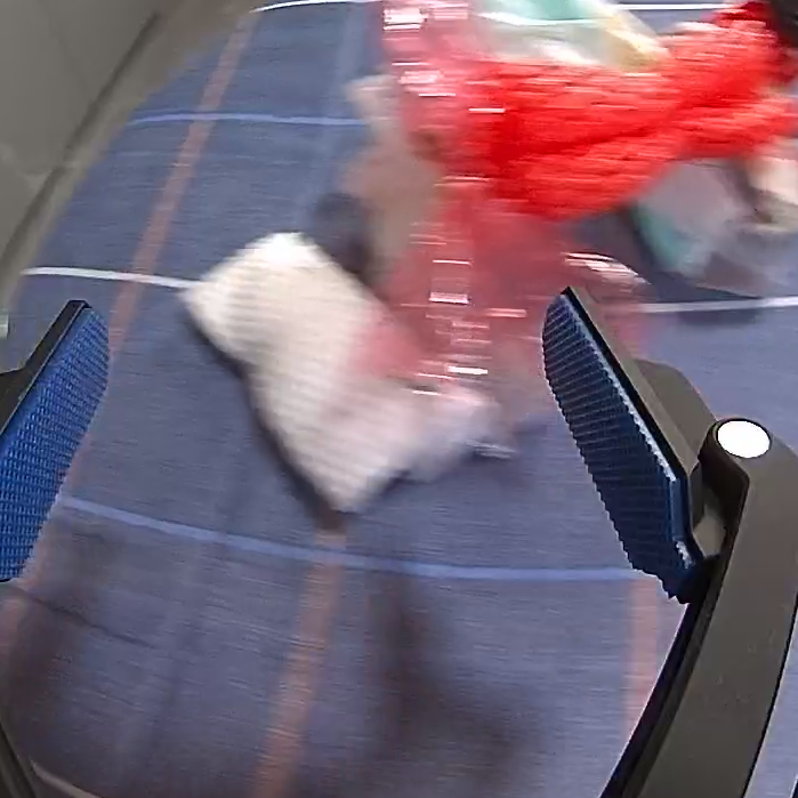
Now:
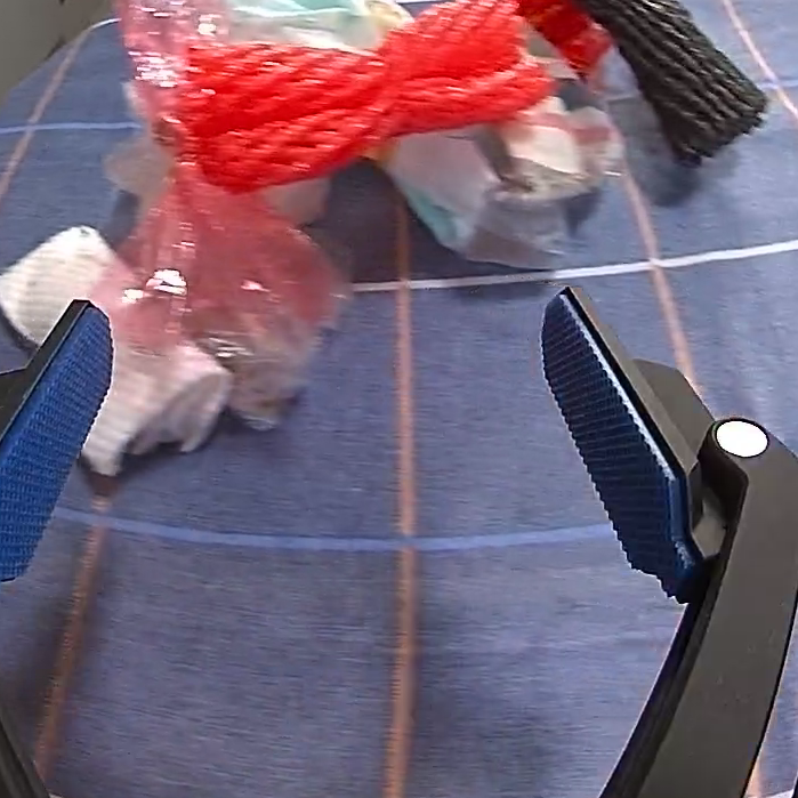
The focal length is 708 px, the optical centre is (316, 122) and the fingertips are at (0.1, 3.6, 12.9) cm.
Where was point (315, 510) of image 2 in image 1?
[557, 541]
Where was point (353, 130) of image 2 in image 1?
[647, 159]
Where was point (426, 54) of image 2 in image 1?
[704, 84]
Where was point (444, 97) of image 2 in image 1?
[714, 128]
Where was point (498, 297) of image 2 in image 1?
[711, 323]
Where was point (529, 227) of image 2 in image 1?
[760, 257]
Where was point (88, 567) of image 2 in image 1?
[313, 608]
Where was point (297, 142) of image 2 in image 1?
[601, 169]
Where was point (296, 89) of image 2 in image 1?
[601, 114]
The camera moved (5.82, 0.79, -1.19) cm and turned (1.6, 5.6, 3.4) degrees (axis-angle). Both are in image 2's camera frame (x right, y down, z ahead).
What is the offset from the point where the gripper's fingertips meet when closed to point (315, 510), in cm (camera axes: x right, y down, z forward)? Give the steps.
Same point in image 1: (557, 541)
Lens distortion: too large to triangulate
Depth ≈ 18.0 cm
Right of the camera ≈ 0.0 cm
Down from the camera ≈ 11.1 cm
From the fingertips = (right, down, depth) − fingertips = (0.0, 11.1, 18.0) − (0.1, 3.6, 12.9) = (-0.1, 7.5, 5.1) cm
Between the fingers? no
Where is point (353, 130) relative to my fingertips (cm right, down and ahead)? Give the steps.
Same point in image 1: (647, 159)
Lens distortion: too large to triangulate
Depth ≈ 18.5 cm
Right of the camera = (x − centre x) × depth ÷ focal length = (353 − 316) × 18.5 ÷ 708 = 1.0 cm
Down from the camera = (y − centre y) × depth ÷ focal length = (130 − 122) × 18.5 ÷ 708 = 0.2 cm
From the fingertips = (right, down, depth) − fingertips = (1.0, 0.2, 18.5) − (0.1, 3.6, 12.9) = (0.9, -3.4, 5.6) cm
Between the fingers? no
